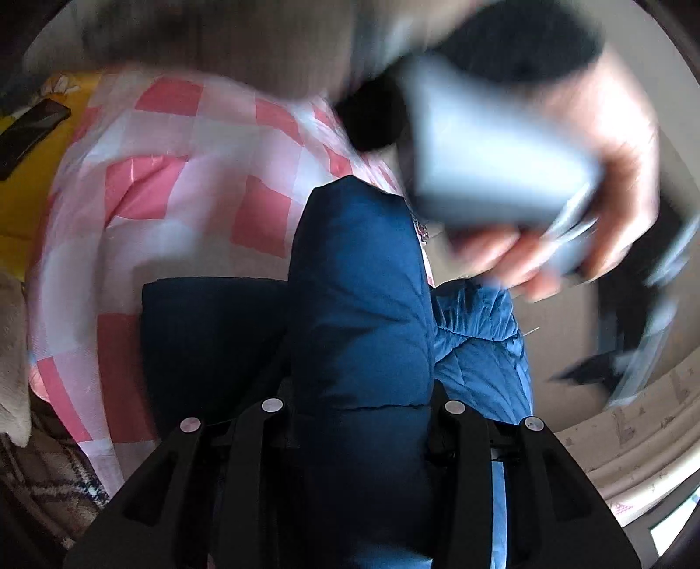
If you measured from the camera, would the spot at pixel x=434, y=240 or the spot at pixel x=525, y=331 be closer?
Answer:
the spot at pixel x=525, y=331
What's the range from the camera to the spot at pixel x=544, y=381 in millimeters? No need to be exact.
Answer:
1003 mm
Please identify which of the spot at pixel x=579, y=358 and the spot at pixel x=562, y=430 is nearest the camera.
Answer:
the spot at pixel x=562, y=430
Depth estimate for the spot at pixel x=551, y=304, please. Answer in millimeters. No need to be exact.
Answer:
1022 mm
I want to know how far the spot at pixel x=429, y=252 is from the camera. Answer in millimeters. No need to be exact.
Answer:
1277 mm
How far is the spot at pixel x=551, y=304 located from the spot at pixel x=429, y=252 in millimeters? No need to be exact.
Answer:
666 mm
How far does the spot at pixel x=525, y=331 sit from the spot at pixel x=434, y=240 in millimeters? No need to be exact.
Answer:
637 mm
